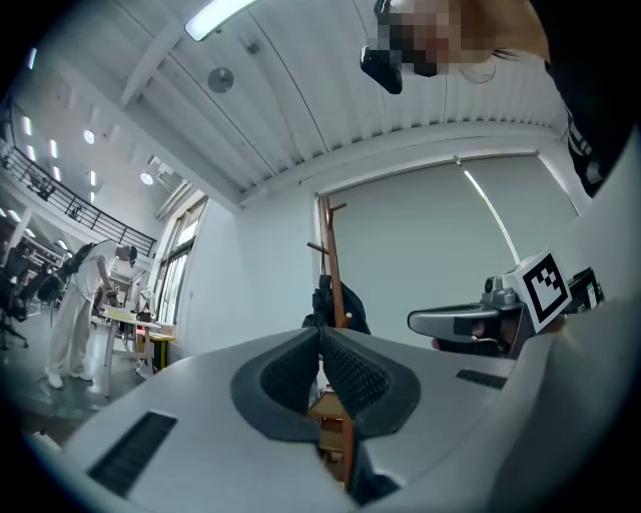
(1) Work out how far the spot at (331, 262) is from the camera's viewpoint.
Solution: 0.54 meters
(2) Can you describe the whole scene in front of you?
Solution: I'm looking into a bright indoor space with white walls, a high white ceiling and large pale panels or blinds at the back. A wooden coat rack with dark items on it stands near the middle, and a person in white leans over a table on the left. Part of another person is visible at the top right, and grey gripper parts with dark textured pads fill the foreground.
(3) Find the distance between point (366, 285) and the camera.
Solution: 1.25 meters
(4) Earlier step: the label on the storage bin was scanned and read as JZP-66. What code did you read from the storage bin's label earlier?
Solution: JZP-66
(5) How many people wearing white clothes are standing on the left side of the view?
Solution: One person
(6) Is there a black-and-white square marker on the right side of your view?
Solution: Yes, there is a black-and-white square marker on the right.
